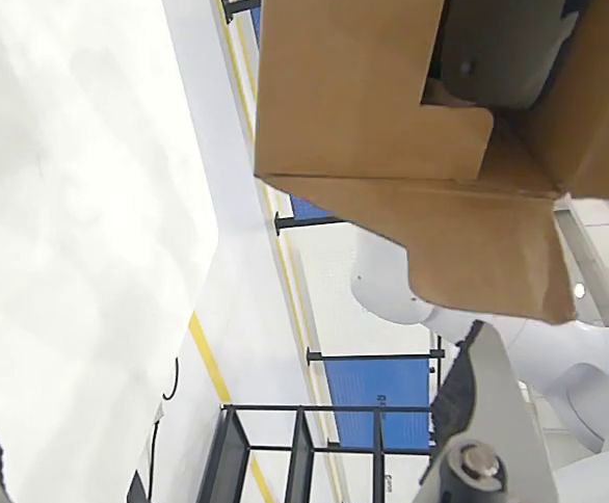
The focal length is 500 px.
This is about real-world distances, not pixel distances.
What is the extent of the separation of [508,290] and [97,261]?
14.82 inches

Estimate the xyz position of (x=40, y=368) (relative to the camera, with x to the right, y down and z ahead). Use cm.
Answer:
(-19.0, 8.4, 32.8)

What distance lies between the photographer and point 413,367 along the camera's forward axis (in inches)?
151.77

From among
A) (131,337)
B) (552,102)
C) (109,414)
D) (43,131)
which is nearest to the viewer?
(552,102)

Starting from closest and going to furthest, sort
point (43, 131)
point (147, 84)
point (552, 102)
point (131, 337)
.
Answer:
point (552, 102), point (43, 131), point (131, 337), point (147, 84)

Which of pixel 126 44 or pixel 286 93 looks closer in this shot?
pixel 286 93

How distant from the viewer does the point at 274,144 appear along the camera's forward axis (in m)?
0.135

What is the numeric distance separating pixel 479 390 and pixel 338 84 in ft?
0.251

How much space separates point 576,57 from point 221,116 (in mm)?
2806

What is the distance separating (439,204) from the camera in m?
0.138

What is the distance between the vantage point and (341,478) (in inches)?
156.98

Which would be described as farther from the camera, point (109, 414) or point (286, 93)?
point (109, 414)

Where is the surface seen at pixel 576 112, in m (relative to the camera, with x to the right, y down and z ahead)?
(0.066, -0.034, 0.136)

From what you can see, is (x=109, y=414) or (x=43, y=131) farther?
(x=109, y=414)

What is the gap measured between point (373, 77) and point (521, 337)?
0.543 m

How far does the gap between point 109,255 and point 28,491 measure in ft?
0.716

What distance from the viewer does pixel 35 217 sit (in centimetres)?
34.1

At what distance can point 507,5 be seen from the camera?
0.457ft

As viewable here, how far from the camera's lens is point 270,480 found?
2.856 m

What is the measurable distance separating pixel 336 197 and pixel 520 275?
0.049 meters

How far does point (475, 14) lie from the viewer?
0.142 m

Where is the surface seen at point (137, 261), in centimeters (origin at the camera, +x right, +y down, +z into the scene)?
(-17.5, 0.9, 50.8)

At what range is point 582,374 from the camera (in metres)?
0.599
